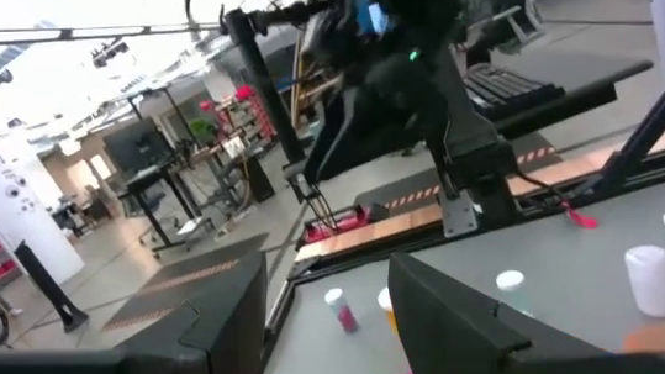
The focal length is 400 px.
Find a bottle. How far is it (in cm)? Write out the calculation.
Position in the image: (648, 258)
Endpoints: (646, 245), (662, 316)
Apparent span = √((662 - 646)² + (316 - 245)²) = 73 px
Real span ≈ 6.8 cm
Distance = focal length × real span / apparent span = 400 × 6.8 / 73 = 37.3 cm
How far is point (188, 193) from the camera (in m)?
4.636
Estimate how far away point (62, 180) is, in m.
4.660
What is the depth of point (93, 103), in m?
4.560
